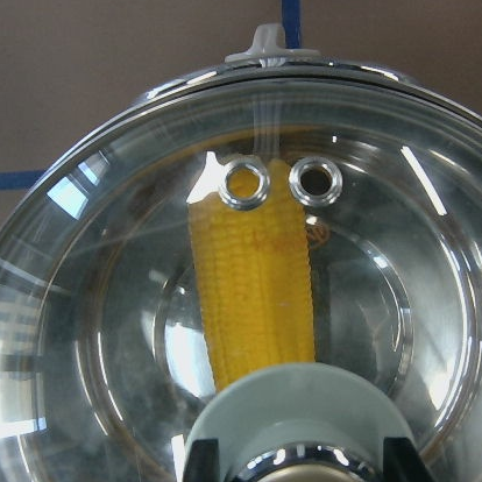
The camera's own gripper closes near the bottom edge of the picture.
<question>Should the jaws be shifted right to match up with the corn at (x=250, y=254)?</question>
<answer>nope</answer>
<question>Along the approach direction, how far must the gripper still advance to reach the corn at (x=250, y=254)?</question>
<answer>I'd say 2.5 in.</answer>
